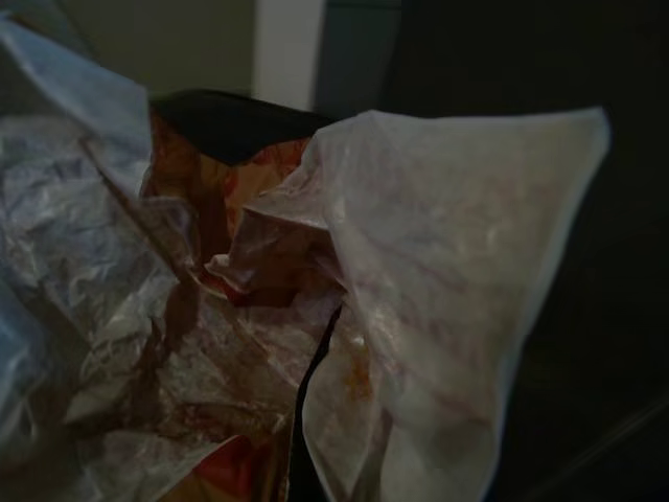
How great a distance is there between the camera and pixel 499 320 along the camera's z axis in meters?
0.092

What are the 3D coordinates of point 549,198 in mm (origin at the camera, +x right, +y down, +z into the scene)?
(48, -11, 96)

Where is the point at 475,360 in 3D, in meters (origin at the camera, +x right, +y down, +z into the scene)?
(0.030, 0.025, 0.091)

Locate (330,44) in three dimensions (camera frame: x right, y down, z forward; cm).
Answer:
(-0.6, -26.5, 55.9)

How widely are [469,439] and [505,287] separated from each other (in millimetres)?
33

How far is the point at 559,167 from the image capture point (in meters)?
0.098

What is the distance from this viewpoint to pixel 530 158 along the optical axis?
0.096 meters

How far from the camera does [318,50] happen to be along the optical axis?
550 millimetres

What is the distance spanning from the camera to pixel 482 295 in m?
0.093

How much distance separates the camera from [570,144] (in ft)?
0.329

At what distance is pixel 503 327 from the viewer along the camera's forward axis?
92 millimetres

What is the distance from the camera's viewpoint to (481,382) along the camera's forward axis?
91 mm

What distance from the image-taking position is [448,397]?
3.54 inches
